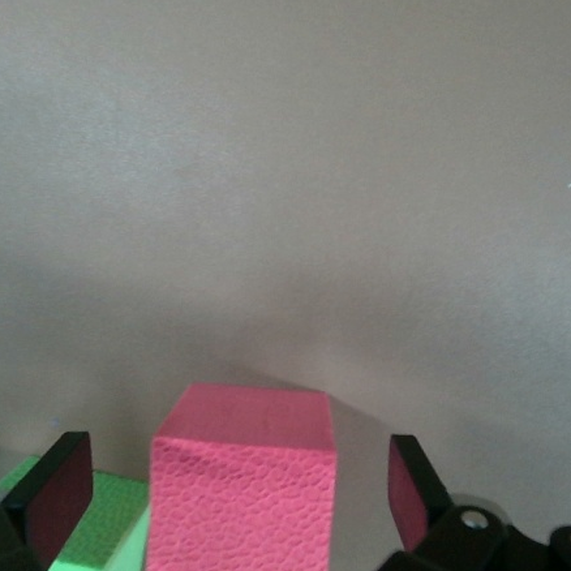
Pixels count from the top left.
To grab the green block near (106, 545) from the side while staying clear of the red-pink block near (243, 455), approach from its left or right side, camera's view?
Left.
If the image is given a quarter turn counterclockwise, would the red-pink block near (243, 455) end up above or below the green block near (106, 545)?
Above.
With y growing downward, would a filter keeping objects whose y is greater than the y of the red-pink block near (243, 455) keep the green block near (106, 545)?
Yes.
